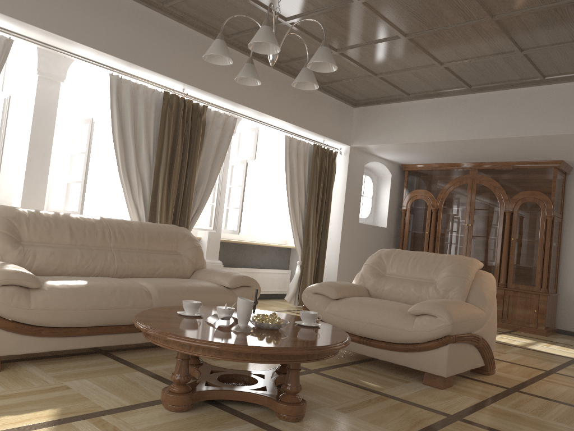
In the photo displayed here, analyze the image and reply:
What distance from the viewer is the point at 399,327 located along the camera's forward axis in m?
3.47

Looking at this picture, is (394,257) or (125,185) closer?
(394,257)

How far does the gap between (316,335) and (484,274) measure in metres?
2.03

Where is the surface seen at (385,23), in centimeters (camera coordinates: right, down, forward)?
(88, -171, 444)

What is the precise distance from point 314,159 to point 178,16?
264 centimetres

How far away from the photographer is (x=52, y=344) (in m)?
2.88

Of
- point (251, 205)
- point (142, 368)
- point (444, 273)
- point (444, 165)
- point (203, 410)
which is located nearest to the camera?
point (203, 410)

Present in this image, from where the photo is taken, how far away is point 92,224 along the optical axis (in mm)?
3718

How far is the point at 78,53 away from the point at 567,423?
457cm

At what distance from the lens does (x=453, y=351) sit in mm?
3340

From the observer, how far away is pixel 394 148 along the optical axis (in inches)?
273

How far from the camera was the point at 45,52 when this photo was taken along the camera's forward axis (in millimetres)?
4366

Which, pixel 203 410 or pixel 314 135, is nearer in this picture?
pixel 203 410

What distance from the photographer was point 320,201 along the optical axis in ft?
22.4

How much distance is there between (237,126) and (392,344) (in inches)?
156

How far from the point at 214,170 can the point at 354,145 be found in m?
2.39

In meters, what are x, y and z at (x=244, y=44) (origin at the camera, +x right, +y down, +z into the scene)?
(-0.46, -1.82, 5.30)

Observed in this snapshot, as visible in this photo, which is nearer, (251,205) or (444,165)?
(251,205)

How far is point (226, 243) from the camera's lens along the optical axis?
21.7 feet

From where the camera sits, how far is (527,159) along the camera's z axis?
21.9ft

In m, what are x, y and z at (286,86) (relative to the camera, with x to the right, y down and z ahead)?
(-0.01, -1.56, 6.01)

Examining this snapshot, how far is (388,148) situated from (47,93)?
438cm

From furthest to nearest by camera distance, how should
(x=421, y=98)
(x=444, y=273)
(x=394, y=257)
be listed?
(x=421, y=98), (x=394, y=257), (x=444, y=273)
